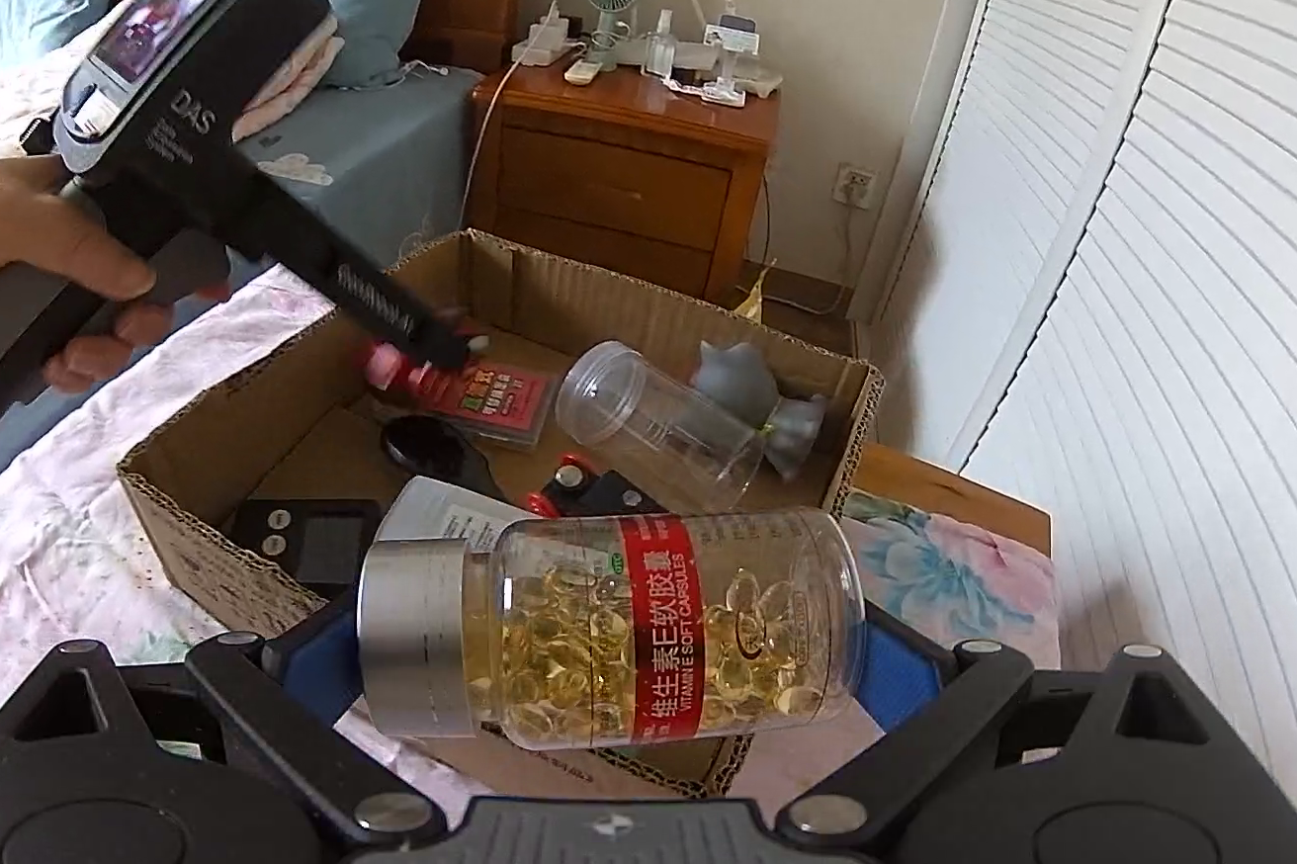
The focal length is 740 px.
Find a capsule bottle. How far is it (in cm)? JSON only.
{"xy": [619, 632], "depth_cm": 10.9}
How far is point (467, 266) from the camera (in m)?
0.42
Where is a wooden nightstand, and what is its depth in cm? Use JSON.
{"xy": [629, 167], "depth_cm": 109.6}
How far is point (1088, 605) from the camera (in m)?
0.45
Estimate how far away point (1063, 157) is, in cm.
67.1
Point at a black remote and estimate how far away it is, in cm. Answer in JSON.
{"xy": [431, 449], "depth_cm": 33.1}
